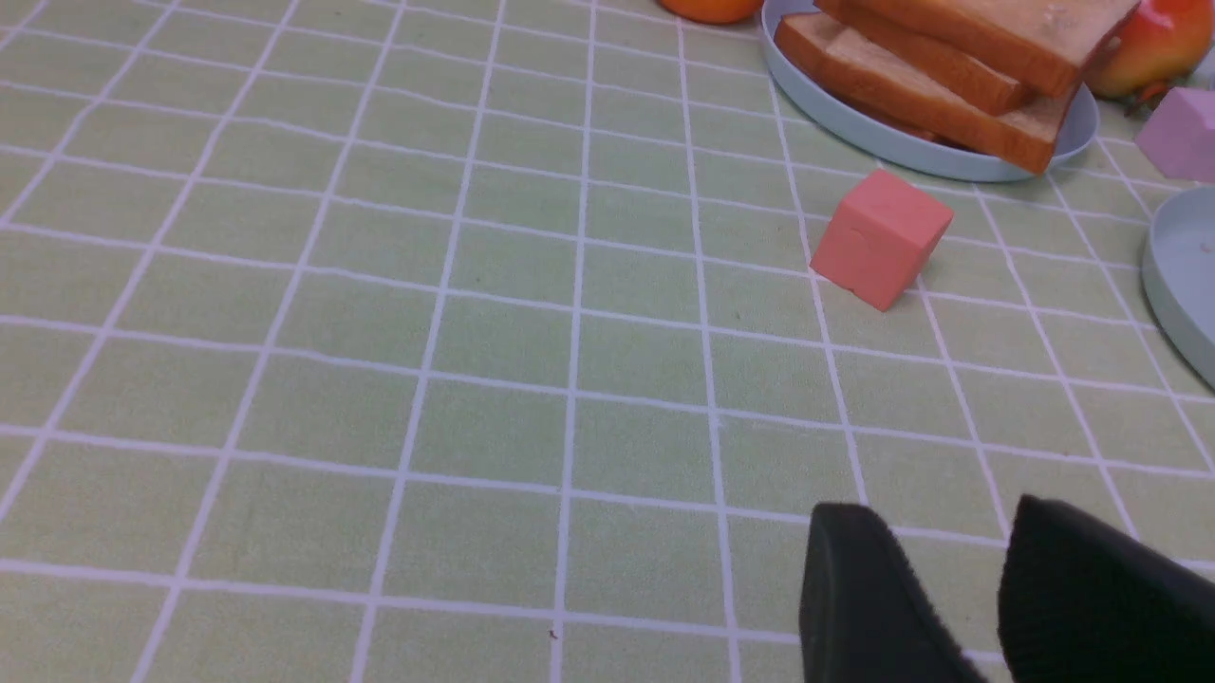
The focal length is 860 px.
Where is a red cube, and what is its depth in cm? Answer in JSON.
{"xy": [887, 226], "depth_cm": 31.1}
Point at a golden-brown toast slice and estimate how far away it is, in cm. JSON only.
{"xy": [854, 69], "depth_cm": 39.9}
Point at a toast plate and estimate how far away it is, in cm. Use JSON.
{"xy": [946, 162], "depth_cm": 39.6}
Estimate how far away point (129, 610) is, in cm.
19.3
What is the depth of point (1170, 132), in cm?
45.6
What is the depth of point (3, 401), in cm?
22.4
